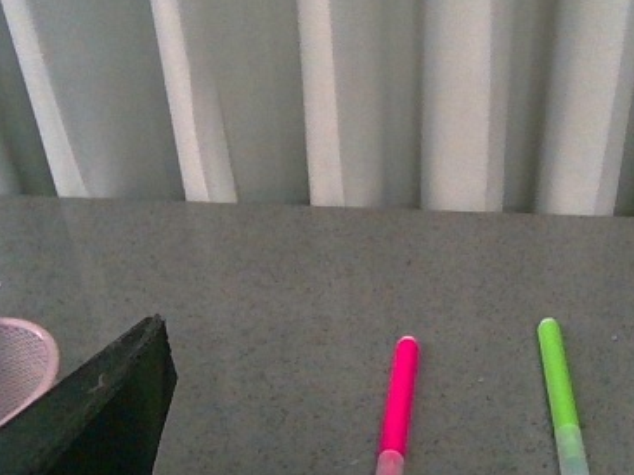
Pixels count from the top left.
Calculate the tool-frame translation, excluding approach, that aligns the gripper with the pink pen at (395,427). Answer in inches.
left by 0.1, down by 10.2
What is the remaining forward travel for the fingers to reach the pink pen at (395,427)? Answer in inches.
8.1
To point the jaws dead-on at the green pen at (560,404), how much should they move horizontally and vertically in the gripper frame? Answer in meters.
right by 0.098, down by 0.261
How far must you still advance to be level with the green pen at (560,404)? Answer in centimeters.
22.5
